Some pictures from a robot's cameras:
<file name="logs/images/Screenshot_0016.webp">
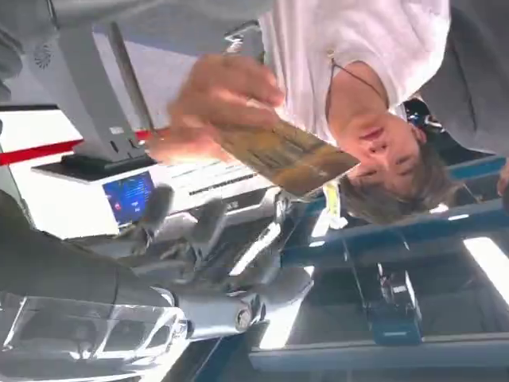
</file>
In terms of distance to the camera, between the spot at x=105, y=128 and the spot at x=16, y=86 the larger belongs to the spot at x=16, y=86.
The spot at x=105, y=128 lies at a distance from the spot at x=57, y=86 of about 0.25 meters.
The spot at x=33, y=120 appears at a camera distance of 2.76 meters.
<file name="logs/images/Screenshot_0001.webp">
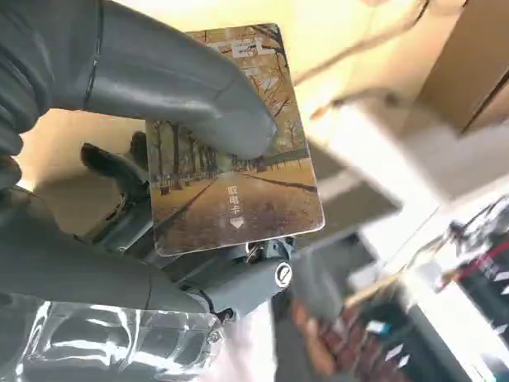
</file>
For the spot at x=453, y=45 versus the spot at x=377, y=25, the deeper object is the spot at x=453, y=45.
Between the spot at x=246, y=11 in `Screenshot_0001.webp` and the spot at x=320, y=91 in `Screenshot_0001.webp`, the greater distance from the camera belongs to the spot at x=320, y=91 in `Screenshot_0001.webp`.
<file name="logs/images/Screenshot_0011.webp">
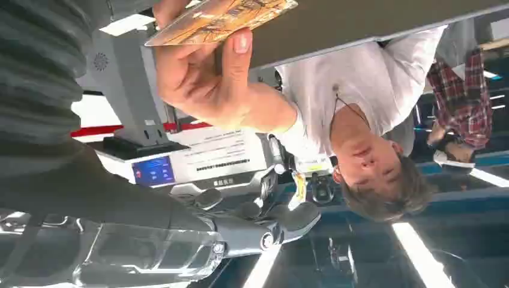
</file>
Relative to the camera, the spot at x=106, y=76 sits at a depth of 1.33 meters.
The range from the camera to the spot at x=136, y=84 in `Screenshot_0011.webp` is 1.38 meters.
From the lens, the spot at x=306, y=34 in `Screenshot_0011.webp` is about 0.21 meters away.
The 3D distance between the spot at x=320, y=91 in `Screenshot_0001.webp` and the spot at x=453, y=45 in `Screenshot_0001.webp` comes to 0.25 meters.
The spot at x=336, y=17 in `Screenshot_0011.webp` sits 0.20 meters from the camera.
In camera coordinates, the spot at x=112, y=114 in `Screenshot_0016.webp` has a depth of 1.34 meters.
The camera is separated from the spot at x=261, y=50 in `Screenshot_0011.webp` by 0.21 meters.
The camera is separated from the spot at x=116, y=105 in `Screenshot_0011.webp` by 1.35 meters.
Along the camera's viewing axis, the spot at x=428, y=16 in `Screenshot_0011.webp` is 0.18 meters out.
